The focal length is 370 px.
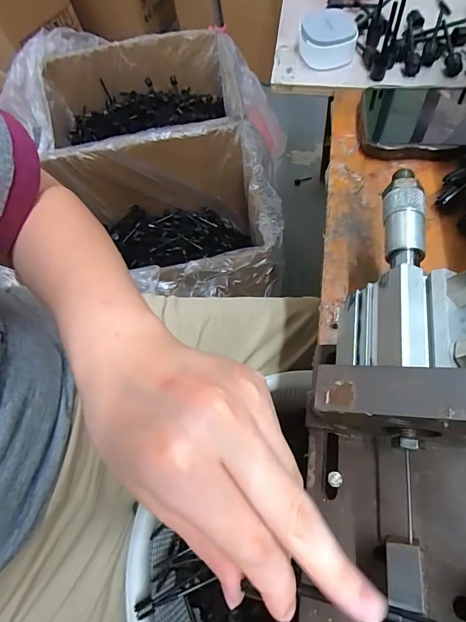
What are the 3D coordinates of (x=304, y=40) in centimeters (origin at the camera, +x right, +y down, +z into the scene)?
(7.6, -26.8, 36.1)

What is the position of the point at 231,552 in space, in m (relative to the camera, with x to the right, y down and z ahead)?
(0.001, 0.081, 0.124)

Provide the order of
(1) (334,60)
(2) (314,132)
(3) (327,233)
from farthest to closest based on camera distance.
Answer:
1. (2) (314,132)
2. (1) (334,60)
3. (3) (327,233)

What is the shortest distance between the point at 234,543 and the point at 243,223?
2.765ft

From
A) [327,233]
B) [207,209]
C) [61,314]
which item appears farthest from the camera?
[207,209]

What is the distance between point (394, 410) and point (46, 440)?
288mm

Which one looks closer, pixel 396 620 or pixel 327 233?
pixel 396 620

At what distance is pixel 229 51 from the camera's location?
888 millimetres

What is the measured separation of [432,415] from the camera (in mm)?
127

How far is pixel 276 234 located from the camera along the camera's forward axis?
1.954ft

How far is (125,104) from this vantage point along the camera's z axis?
972 mm

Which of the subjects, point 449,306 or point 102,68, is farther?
point 102,68

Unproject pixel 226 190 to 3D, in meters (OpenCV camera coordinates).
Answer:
(-0.002, -0.272, 0.832)

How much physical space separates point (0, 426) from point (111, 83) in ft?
3.115

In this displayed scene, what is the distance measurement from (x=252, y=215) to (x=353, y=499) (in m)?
0.542

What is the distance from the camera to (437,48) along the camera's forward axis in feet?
1.153

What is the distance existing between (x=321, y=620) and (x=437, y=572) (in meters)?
0.060

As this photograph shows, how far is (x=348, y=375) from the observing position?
14.7cm

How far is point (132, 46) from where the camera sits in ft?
2.926

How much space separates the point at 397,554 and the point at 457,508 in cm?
4.6

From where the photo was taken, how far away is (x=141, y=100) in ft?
3.093

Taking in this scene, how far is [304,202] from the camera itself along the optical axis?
4.144 feet

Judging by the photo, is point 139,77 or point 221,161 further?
point 139,77
